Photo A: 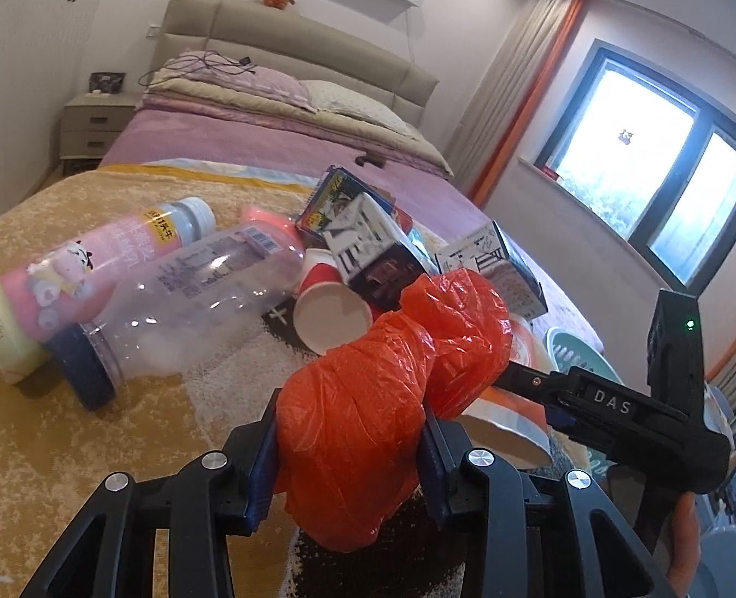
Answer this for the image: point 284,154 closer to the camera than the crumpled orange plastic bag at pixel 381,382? No
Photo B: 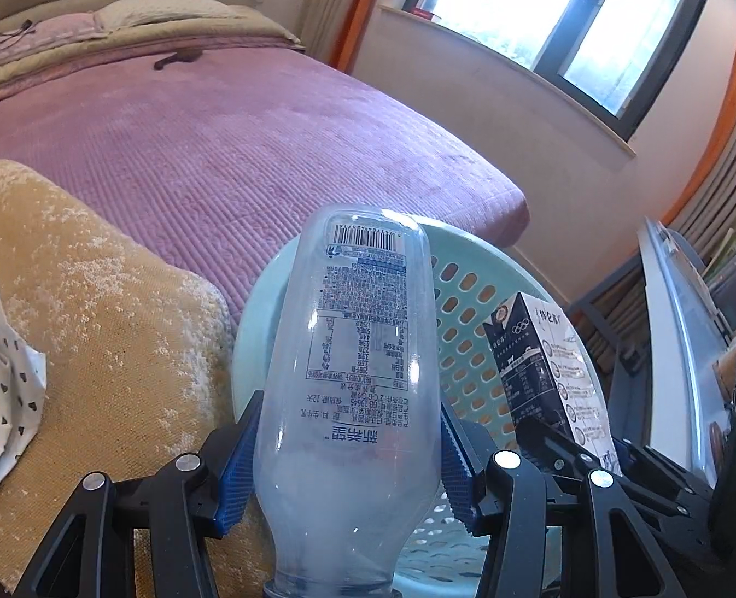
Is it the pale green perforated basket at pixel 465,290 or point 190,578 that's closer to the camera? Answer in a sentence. Weighing the pale green perforated basket at pixel 465,290 against point 190,578 for camera distance, the nearer is point 190,578.
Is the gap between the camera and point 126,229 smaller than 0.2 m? No
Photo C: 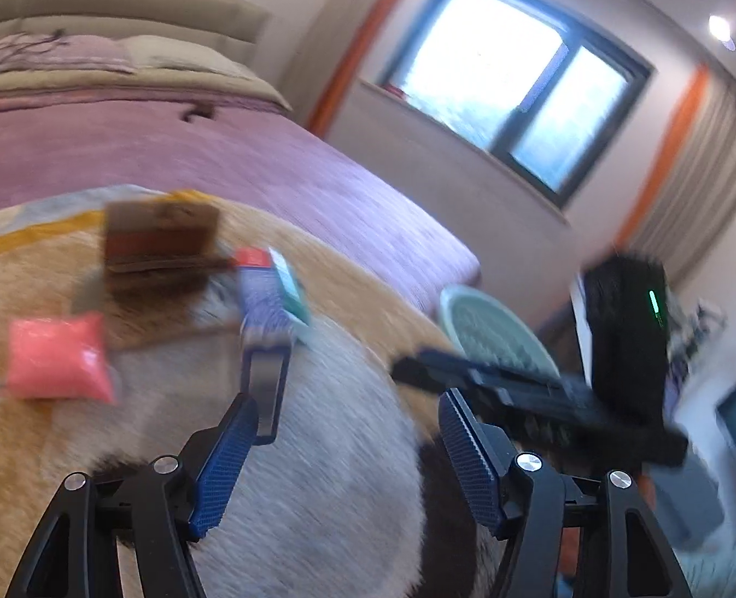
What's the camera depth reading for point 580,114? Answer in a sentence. The distance from the camera to point 580,114 is 1.48 m.
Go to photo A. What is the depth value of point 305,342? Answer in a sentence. The picture puts point 305,342 at a depth of 0.21 m.
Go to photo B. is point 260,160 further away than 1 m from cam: No
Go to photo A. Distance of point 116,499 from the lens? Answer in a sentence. Point 116,499 lies at roughly 0.05 m from the camera.
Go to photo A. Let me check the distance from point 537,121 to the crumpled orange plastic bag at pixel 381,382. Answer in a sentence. Between point 537,121 and the crumpled orange plastic bag at pixel 381,382, the distance is 2.65 m.
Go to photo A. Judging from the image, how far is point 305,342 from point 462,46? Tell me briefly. Straight-line distance, point 305,342 to point 462,46: 2.88 m.
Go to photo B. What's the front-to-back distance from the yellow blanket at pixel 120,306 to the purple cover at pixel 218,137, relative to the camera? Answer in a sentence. The purple cover at pixel 218,137 is farther from the camera than the yellow blanket at pixel 120,306 by 0.45 m.
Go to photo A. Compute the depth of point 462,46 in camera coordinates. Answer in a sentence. Point 462,46 lies at roughly 2.05 m from the camera.
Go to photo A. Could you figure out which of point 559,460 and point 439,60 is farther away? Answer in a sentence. Comparing point 439,60 and point 559,460, the more distant object is point 439,60.
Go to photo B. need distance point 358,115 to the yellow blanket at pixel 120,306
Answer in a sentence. The 3D distance between point 358,115 and the yellow blanket at pixel 120,306 comes to 0.92 m.
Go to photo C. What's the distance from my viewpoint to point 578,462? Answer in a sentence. Along the camera's viewing axis, point 578,462 is 0.13 m out.
